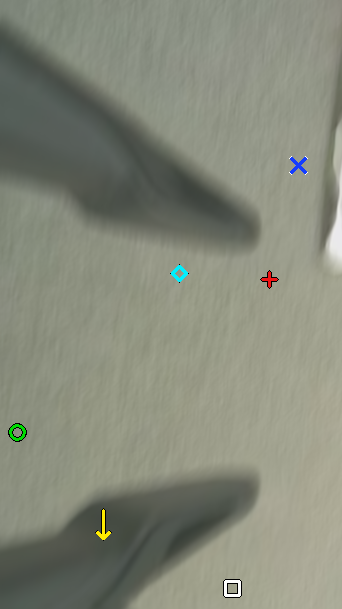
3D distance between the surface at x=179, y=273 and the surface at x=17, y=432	80 mm
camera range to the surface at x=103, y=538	81 mm
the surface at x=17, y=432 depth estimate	189 mm
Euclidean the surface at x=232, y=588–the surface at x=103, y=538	211 mm
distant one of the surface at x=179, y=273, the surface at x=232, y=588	the surface at x=232, y=588
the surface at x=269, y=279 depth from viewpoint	247 mm
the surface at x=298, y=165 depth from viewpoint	250 mm
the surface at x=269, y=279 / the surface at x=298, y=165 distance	53 mm
